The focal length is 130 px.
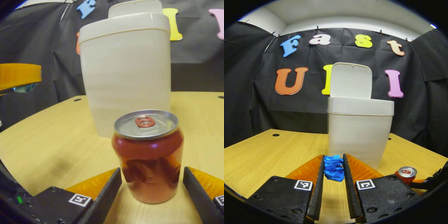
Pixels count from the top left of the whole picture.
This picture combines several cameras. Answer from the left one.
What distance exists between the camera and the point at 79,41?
0.763 ft

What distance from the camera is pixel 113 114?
275 mm

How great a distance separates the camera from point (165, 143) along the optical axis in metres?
0.087

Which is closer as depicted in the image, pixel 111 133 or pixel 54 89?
pixel 111 133

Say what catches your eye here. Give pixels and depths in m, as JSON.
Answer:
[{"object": "bin", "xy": [126, 71], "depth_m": 0.225}, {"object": "can", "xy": [147, 156], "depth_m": 0.087}]

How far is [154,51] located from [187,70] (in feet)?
1.683

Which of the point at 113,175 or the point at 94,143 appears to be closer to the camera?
the point at 113,175

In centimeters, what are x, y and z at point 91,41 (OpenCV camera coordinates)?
(-5.5, -15.9, 22.0)

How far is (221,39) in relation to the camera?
0.371 meters

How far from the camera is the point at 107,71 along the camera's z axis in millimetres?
236

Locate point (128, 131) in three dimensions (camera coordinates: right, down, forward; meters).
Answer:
(0.013, 0.018, 0.103)

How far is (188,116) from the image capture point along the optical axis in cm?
32.8

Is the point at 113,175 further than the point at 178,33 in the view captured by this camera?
No

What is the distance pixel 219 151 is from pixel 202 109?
24.5 centimetres

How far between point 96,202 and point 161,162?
0.218 feet

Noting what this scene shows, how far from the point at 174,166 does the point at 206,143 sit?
0.166 metres

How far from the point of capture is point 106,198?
9.1cm

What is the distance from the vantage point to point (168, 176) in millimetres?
93
